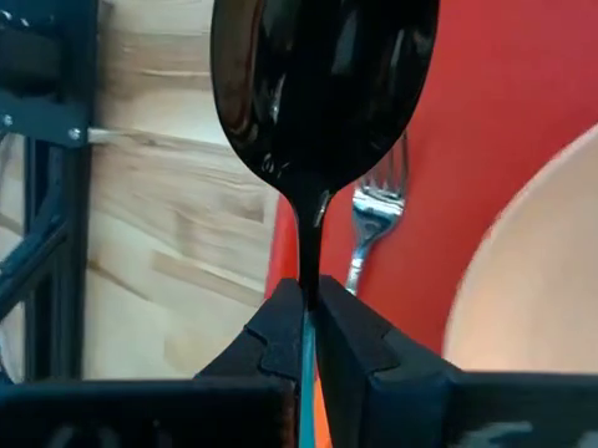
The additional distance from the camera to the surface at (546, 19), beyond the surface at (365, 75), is 82 millimetres.
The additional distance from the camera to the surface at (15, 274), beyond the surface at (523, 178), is 122 millimetres.
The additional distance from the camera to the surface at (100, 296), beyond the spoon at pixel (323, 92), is 260 millimetres.
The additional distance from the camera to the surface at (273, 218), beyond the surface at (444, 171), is 52 millimetres.
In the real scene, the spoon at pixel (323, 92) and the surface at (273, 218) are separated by 163 millimetres, point to point.
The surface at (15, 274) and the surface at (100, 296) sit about 71 millimetres from each other.
